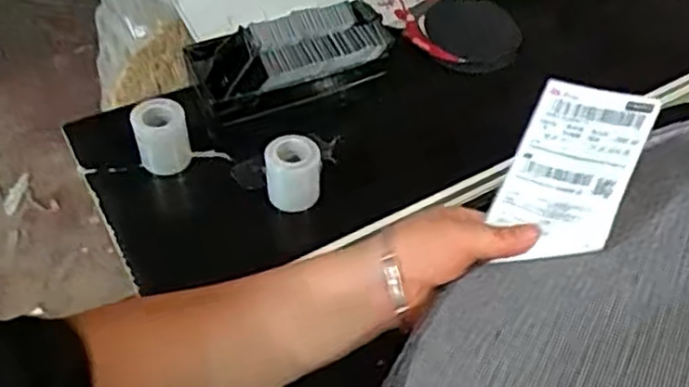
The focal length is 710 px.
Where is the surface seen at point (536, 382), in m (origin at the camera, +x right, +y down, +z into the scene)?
(0.094, 0.093, 0.337)

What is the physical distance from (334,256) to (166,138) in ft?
1.230

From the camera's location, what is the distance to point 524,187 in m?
0.446

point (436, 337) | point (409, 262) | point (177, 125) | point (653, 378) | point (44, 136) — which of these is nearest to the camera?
point (653, 378)

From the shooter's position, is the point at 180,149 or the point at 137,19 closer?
the point at 180,149

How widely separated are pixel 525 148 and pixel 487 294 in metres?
0.106

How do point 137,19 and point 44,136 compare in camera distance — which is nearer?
point 137,19

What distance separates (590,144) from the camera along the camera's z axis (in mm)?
437

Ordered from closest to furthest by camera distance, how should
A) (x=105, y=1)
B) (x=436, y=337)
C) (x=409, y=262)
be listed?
(x=436, y=337)
(x=409, y=262)
(x=105, y=1)

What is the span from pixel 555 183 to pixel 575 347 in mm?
125

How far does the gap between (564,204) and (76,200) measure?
4.840ft

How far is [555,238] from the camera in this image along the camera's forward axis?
42.7 cm

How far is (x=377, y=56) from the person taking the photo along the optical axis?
0.823 m

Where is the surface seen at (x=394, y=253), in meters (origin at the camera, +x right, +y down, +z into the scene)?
(0.031, 0.037, 0.424)

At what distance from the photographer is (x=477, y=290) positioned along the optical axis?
1.362 feet

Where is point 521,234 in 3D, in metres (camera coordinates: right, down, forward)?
(0.110, 0.026, 0.432)

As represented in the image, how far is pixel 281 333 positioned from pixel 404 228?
9.9 cm

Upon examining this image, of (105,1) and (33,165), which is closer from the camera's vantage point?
(105,1)

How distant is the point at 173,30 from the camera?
1.235 metres

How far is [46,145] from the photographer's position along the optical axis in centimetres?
187.5

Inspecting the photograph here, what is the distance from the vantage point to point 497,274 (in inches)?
16.72

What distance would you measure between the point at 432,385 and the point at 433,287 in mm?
87

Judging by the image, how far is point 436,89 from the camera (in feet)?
2.927
